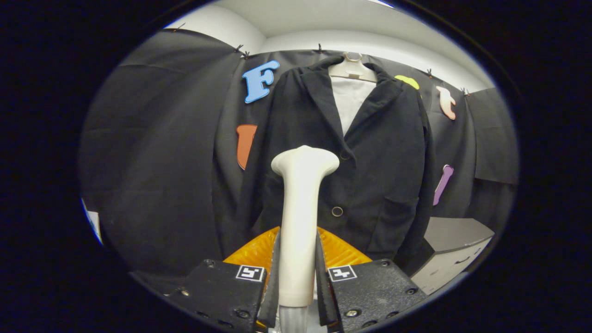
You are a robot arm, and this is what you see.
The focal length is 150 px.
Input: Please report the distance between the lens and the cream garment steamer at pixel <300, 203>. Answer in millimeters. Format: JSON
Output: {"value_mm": 129}
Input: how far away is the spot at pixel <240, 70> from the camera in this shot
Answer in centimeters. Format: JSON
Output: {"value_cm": 67.2}
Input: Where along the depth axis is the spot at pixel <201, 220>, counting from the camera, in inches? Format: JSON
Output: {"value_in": 25.0}
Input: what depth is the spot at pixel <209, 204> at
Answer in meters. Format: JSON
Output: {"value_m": 0.699}
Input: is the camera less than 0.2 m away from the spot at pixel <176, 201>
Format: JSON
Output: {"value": false}
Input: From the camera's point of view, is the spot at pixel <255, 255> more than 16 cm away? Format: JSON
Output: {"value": false}
